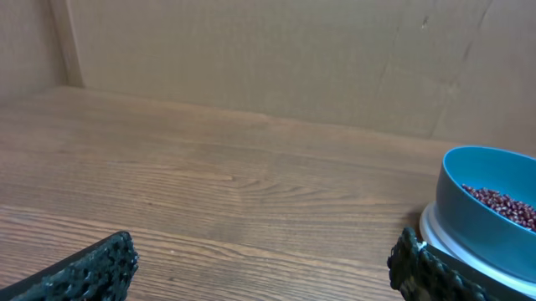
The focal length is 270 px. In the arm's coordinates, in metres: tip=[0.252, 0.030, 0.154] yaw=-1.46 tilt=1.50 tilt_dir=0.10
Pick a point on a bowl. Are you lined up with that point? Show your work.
Bowl: pixel (479, 166)
Where the gripper would land, going straight down: below the picture
Gap right in the picture ≈ 0.281 m
Gap up in the picture ≈ 0.223 m
Picture right, in the arm's axes = (cos(yaw), sin(yaw)) = (cos(-1.46), sin(-1.46)) = (0.111, -0.994)
Picture up, in the arm's axes = (-sin(yaw), cos(yaw)) = (0.994, 0.111)
Move = gap right * picture right + gap up * picture up = 0.281 * (0.111, -0.994) + 0.223 * (0.994, 0.111) = (0.253, -0.255) m
Goal = tip + move = (0.252, 0.030) + (0.253, -0.255) = (0.505, -0.225) m
Length of the move = sqrt(0.253^2 + (-0.255)^2) = 0.359 m
Lined up (within 0.02 m)? 0.359 >= 0.02, so no
